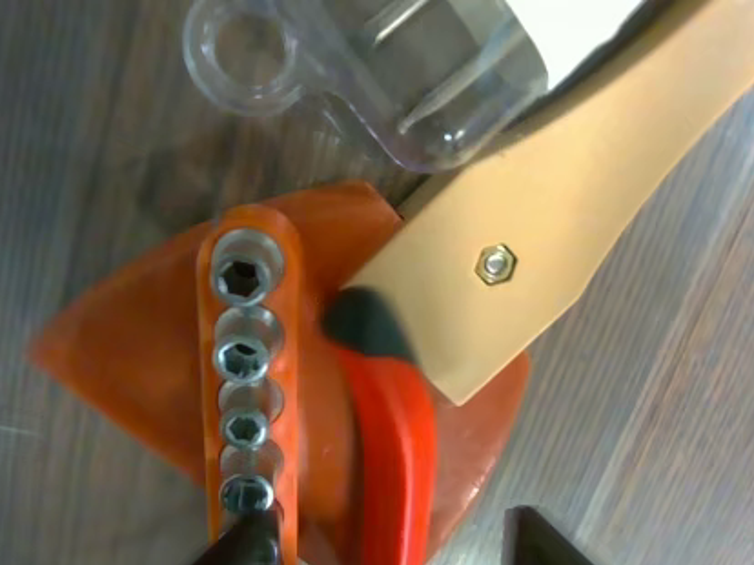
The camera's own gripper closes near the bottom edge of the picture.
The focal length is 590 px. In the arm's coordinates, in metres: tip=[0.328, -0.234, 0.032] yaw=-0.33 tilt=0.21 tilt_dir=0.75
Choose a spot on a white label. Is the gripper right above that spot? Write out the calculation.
White label: pixel (569, 26)
Spot straight below the gripper: (383, 495)
Gap right in the image ≈ 0.030 m
Gap up in the image ≈ 0.080 m
Image right, in the arm's axes = (cos(yaw), sin(yaw)) = (cos(-0.33), sin(-0.33)) = (0.946, -0.324)
Image up, in the arm's axes = (-sin(yaw), cos(yaw)) = (0.324, 0.946)
Move = gap right * image right + gap up * image up = 0.030 * (0.946, -0.324) + 0.080 * (0.324, 0.946) = (0.054, 0.066) m
New position = tip + move = (0.328, -0.234) + (0.054, 0.066) = (0.382, -0.168) m
Length of the move = sqrt(0.054^2 + 0.066^2) = 0.085 m
Lined up (within 0.02 m)? 0.085 >= 0.02, so no
